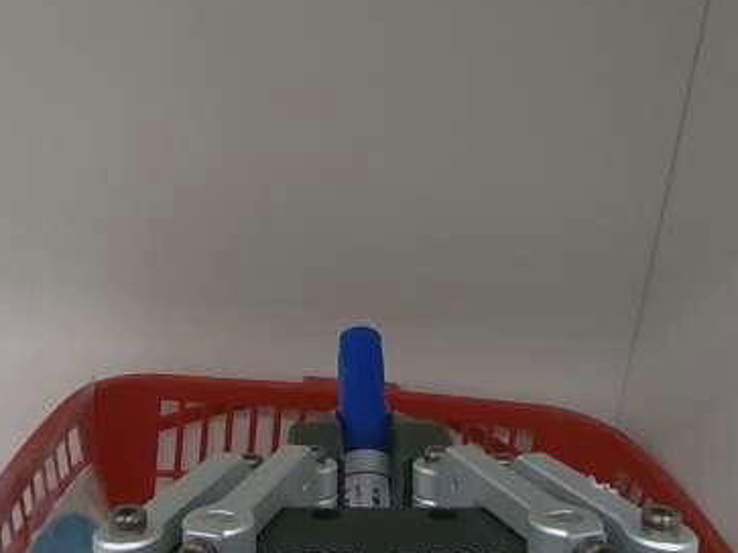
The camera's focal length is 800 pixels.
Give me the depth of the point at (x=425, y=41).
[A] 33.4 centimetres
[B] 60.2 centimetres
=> [A]
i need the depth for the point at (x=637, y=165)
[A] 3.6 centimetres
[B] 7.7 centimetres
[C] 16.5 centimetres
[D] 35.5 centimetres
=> [D]
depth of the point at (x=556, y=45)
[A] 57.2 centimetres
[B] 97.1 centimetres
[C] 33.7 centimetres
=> [C]
